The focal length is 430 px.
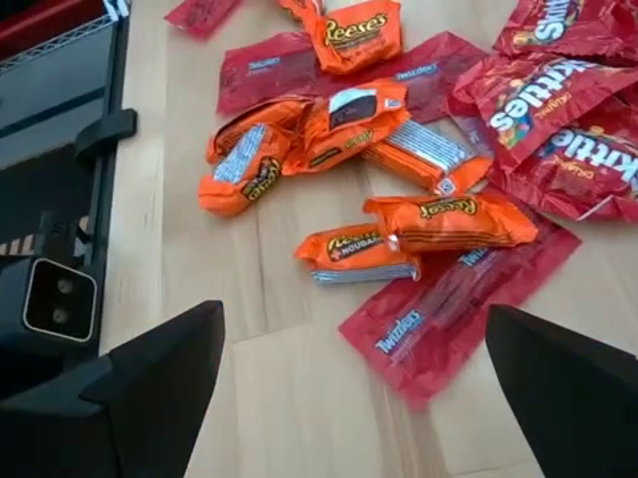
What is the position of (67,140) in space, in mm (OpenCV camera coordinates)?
(-1082, -425, 1840)

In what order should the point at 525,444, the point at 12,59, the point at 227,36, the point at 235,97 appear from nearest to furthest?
the point at 525,444, the point at 235,97, the point at 227,36, the point at 12,59

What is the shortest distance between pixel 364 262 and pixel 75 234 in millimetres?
199

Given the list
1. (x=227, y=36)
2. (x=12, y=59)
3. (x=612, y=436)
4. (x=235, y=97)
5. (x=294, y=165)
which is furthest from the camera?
(x=12, y=59)

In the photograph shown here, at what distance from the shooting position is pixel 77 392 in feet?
0.198

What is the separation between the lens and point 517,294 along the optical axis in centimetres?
19.7

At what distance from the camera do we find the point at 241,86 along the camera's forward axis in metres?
0.312

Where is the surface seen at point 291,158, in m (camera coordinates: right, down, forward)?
(-0.017, -0.049, 0.265)

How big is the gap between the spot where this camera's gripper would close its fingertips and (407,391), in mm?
99

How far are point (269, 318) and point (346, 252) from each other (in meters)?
0.057

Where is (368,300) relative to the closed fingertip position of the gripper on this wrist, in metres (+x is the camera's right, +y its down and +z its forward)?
(0.015, 0.012, 0.108)

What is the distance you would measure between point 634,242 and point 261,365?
186mm

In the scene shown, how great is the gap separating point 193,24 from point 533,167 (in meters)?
0.307

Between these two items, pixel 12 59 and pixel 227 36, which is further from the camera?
pixel 12 59

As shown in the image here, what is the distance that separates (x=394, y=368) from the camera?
195 millimetres

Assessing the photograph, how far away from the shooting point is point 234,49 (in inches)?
13.26

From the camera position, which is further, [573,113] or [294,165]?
[294,165]

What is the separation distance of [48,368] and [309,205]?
191 mm

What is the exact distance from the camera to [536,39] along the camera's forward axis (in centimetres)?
24.0

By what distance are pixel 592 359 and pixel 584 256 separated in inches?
5.67

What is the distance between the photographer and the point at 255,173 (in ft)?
0.854

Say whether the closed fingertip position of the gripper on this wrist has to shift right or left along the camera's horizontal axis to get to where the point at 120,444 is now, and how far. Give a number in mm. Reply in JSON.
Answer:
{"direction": "left", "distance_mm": 38}

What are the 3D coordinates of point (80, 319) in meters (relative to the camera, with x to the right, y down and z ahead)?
(-0.142, 0.048, 0.254)

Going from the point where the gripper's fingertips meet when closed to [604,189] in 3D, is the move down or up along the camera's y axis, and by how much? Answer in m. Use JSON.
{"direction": "up", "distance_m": 0.042}

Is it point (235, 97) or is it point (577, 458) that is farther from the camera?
point (235, 97)

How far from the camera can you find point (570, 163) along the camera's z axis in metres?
0.201

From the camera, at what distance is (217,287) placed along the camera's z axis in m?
0.252
